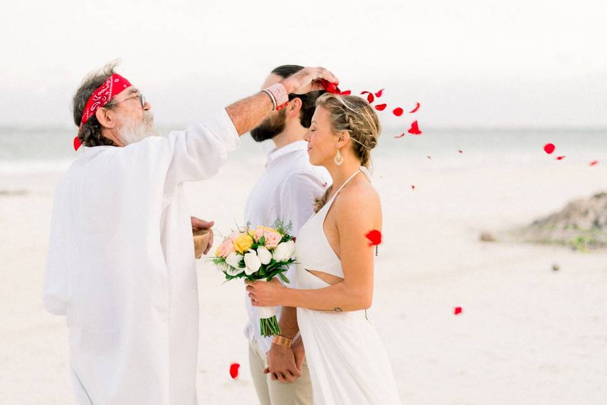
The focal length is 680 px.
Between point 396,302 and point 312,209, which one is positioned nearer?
point 312,209

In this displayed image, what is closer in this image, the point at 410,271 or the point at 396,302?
the point at 396,302

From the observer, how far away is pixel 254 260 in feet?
10.7

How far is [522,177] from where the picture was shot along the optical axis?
3162 cm

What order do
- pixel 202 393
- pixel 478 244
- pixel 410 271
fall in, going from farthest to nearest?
pixel 478 244, pixel 410 271, pixel 202 393

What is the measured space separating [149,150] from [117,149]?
0.75 ft

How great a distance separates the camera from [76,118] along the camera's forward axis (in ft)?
12.0

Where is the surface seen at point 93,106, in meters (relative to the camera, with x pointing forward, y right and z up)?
(3.52, -1.08, 0.49)

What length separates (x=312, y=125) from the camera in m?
3.59

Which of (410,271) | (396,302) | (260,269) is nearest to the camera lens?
(260,269)

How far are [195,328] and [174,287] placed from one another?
0.84 ft

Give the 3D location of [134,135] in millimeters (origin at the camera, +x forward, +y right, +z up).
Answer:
(3576, -881, 349)

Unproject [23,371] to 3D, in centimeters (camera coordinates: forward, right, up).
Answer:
(759, -311, -187)

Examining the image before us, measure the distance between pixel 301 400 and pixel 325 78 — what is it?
5.75ft

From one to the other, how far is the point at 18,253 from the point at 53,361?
662 centimetres

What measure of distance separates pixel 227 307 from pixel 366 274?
7.16 meters

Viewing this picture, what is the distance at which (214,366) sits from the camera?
7.61 meters

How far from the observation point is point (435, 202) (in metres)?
23.2

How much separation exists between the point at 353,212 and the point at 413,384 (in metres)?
4.25

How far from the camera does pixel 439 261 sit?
13.3 metres

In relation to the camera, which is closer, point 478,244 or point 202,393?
point 202,393

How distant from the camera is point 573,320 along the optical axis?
8.92 metres

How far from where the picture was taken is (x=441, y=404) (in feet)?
21.2
